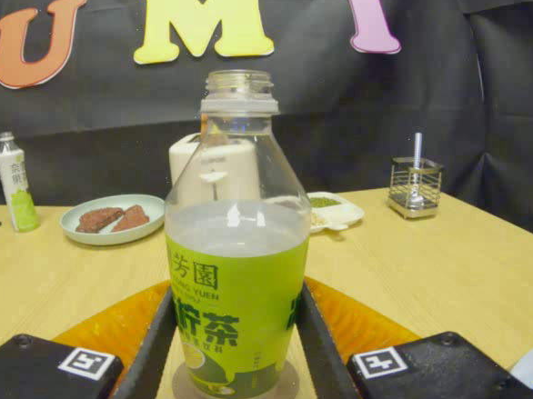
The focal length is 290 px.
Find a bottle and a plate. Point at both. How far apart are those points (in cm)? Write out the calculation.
Bottle: pixel (236, 202), depth ≈ 10.8 cm
Plate: pixel (152, 204), depth ≈ 58.3 cm
Offset in the image plane ≈ 17.9 cm
Depth offset = 58.3 - 10.8 = 47.5 cm
Total distance = √(offset in the image plane² + depth offset²) = √(17.9² + 47.5²) = 50.8 cm
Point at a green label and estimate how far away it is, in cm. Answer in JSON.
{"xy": [236, 293], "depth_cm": 10.1}
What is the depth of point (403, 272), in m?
0.301
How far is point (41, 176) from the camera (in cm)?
64.7
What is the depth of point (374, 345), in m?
0.075
